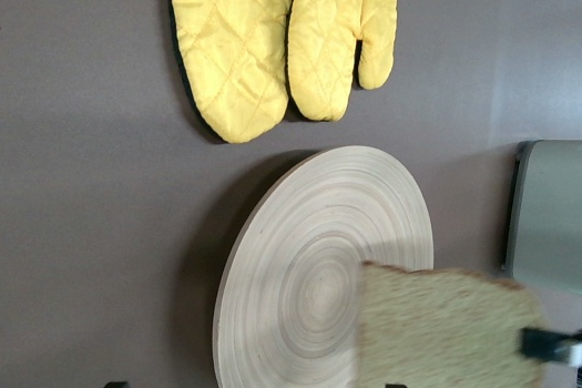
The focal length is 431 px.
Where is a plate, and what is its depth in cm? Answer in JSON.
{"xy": [280, 309], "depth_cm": 39.3}
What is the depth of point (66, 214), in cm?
27.4
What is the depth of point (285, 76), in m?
0.349
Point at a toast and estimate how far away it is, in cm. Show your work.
Location: (447, 335)
Edge pixels: (357, 330), (520, 344)
Apparent span = √((520 − 357)² + (344 − 330)²) = 164 px
Actual span ≈ 13.5 cm
Depth = focal length × actual span ÷ apparent span = 431 × 13.5 ÷ 164 = 35.5 cm
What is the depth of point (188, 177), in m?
0.327
